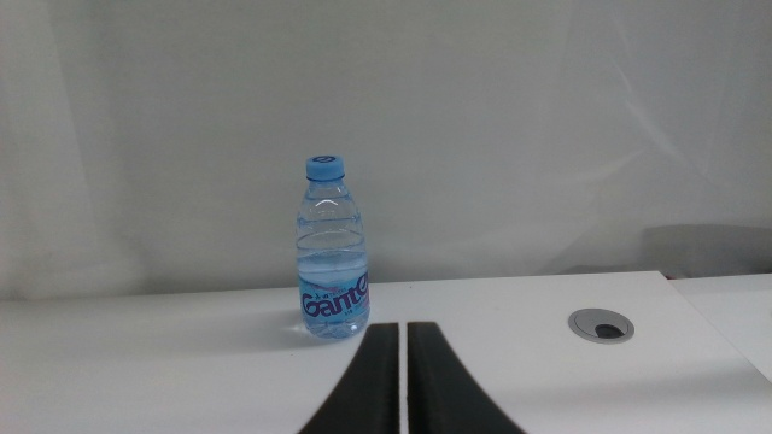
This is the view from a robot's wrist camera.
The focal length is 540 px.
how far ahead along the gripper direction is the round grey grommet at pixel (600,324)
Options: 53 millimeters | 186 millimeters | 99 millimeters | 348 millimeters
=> 348 millimeters
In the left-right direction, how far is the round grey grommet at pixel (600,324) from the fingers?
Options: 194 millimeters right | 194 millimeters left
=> 194 millimeters right
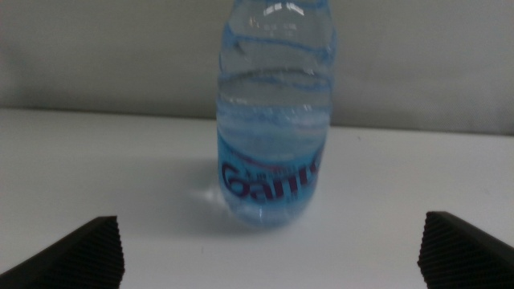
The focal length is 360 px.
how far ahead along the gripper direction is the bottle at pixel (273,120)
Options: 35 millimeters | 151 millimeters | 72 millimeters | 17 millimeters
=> 72 millimeters
